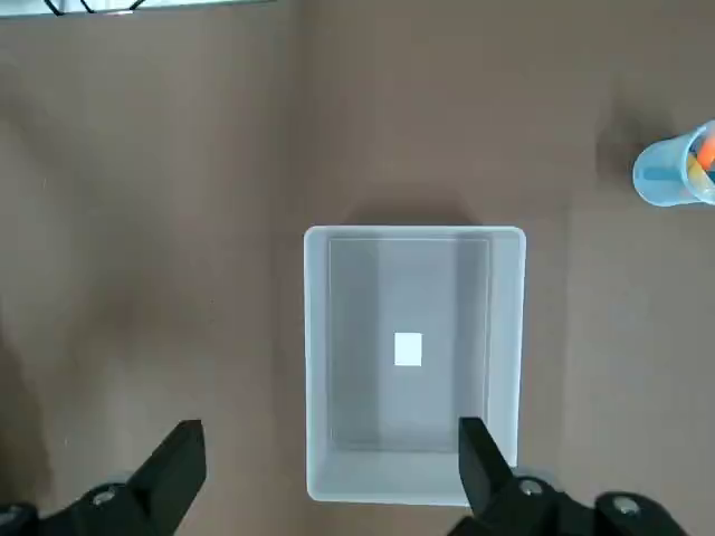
Which direction, left or right, aligns the end effector with the white label? Tell me briefly.
Right, as far as I can tell.
Compute the distance along the gripper's forward axis from the finger tips to the white label. Tell me briefly.
The white label: 41.8 cm.
